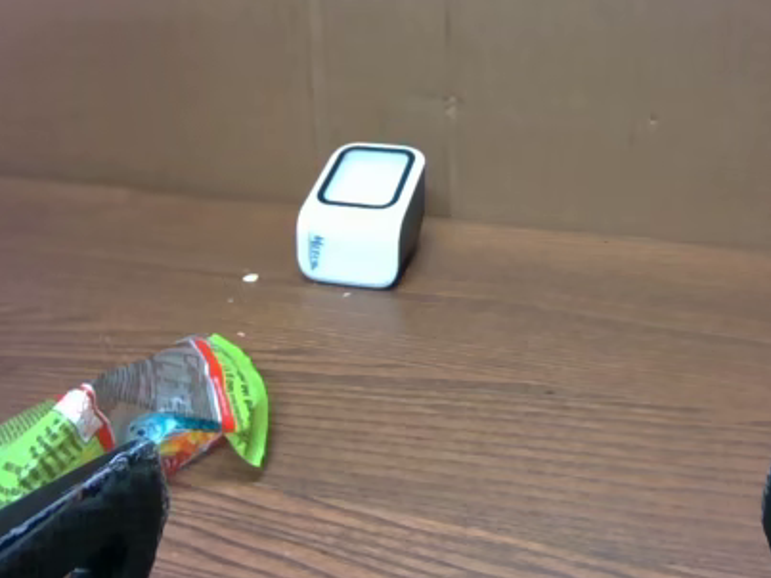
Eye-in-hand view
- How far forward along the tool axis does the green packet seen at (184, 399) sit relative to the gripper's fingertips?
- Approximately 19.5 cm.
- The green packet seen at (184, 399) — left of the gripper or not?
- Yes.
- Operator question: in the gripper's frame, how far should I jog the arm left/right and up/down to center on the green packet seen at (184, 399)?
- 15.0 cm to the left, then 14.1 cm down.
